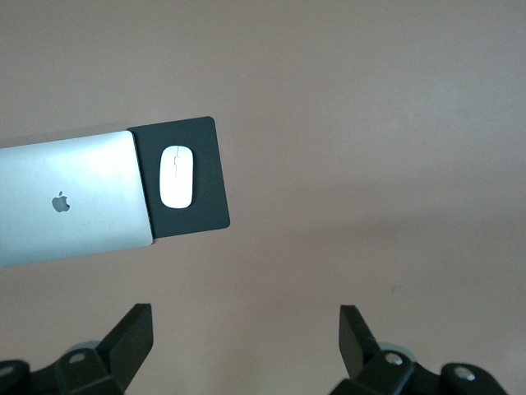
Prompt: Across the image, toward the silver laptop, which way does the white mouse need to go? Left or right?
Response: Left.

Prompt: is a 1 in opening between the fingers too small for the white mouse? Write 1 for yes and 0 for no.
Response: 1

